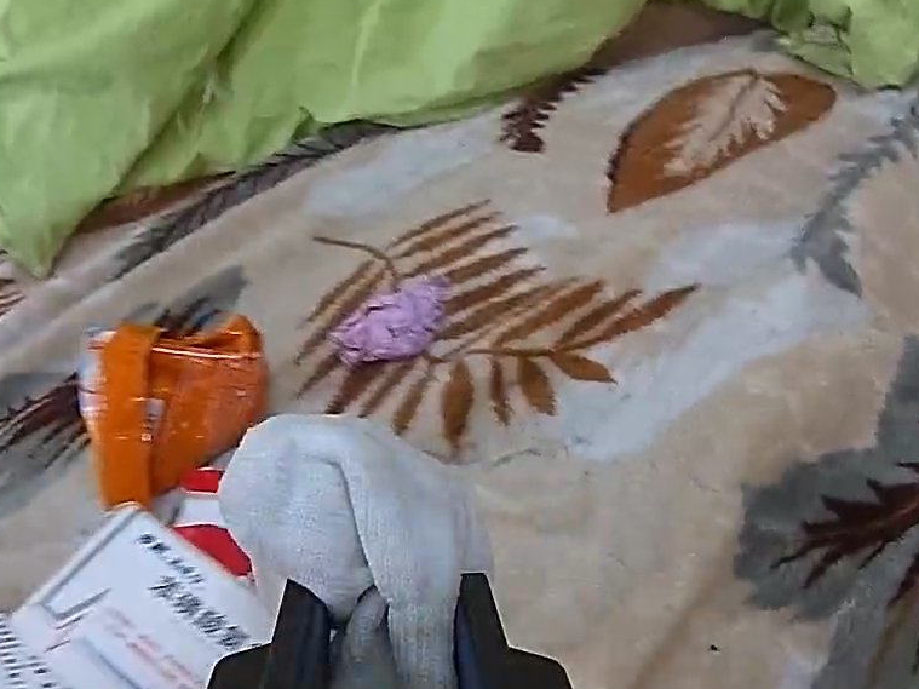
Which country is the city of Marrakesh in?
Marrakesh is in Morocco.
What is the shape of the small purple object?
An irregular, crumpled lump
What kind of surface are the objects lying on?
A beige blanket with a leaf pattern
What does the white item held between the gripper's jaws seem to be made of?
It seems to be made of soft knitted fabric.
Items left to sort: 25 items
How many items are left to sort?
25 items
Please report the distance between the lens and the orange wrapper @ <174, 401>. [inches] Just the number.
9.7
